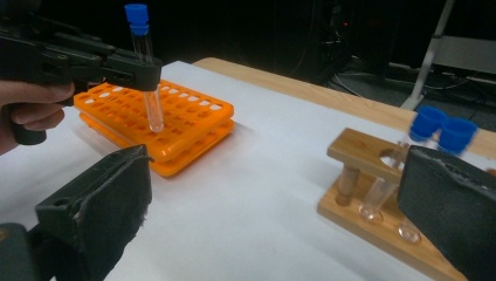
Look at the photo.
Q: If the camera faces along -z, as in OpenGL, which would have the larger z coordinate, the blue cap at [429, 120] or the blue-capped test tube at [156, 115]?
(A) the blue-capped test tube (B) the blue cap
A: B
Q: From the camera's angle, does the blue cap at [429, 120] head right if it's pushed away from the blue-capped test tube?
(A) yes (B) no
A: A
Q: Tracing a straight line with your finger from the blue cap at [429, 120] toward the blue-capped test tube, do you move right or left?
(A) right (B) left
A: B
